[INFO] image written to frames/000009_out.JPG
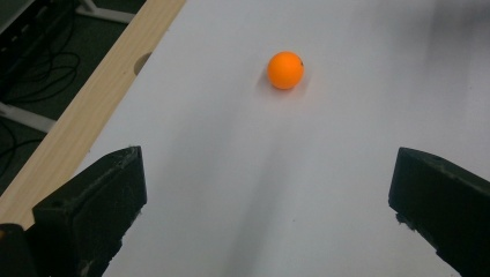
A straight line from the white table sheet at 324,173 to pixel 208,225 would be 0.12 m long.
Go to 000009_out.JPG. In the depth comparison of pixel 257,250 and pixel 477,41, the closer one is pixel 257,250.
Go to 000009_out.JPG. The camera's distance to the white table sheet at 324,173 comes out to 0.25 m.
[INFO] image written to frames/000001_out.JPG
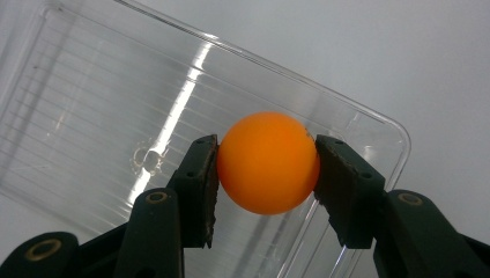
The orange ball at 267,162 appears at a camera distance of 0.08 m.
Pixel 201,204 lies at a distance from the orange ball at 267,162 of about 0.02 m.
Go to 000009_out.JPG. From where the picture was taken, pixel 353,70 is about 0.30 m away.
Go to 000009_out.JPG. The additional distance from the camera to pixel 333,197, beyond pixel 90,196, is 0.18 m.
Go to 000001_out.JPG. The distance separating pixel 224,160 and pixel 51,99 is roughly 0.19 m.
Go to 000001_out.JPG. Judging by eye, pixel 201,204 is 0.07 m from the camera.
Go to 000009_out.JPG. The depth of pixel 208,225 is 0.24 m.
